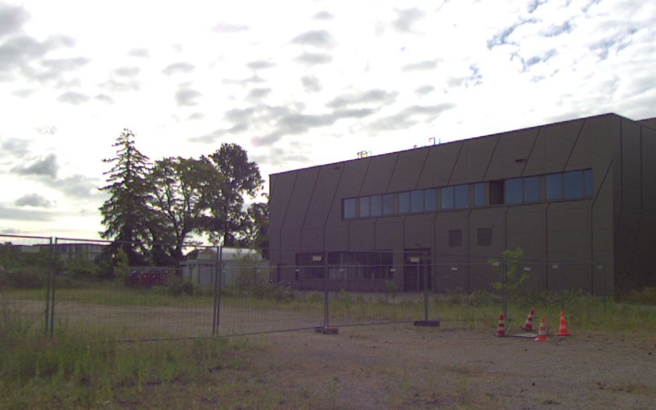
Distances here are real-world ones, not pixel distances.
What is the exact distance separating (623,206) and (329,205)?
22.6 metres

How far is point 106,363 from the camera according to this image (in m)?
9.33

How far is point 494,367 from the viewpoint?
35.3 feet

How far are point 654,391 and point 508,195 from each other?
38.5 meters

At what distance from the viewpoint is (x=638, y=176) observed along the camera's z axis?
41.2 metres

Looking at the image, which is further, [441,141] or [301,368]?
[441,141]

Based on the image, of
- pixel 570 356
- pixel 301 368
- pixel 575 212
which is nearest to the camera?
pixel 301 368

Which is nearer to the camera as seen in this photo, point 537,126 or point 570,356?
point 570,356

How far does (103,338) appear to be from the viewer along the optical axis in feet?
39.9

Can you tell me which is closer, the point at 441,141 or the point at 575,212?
the point at 575,212

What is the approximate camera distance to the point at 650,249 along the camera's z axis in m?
41.4

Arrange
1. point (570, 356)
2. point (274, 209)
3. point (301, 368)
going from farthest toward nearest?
point (274, 209) → point (570, 356) → point (301, 368)

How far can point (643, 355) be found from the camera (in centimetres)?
1227

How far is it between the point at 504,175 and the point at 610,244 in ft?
26.0

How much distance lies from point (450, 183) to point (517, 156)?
17.0 ft

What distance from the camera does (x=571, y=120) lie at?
135 ft

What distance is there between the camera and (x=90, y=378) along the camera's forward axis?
26.3 ft

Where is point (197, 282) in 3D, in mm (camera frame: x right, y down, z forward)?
(-8537, 4843, 43756)

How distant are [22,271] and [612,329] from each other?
64.3m

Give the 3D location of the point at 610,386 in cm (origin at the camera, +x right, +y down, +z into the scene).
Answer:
(364, 228, 897)

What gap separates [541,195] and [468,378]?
1398 inches

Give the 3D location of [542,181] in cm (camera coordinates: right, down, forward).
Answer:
(1278, -131, 4238)

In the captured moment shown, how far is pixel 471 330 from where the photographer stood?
16.3m
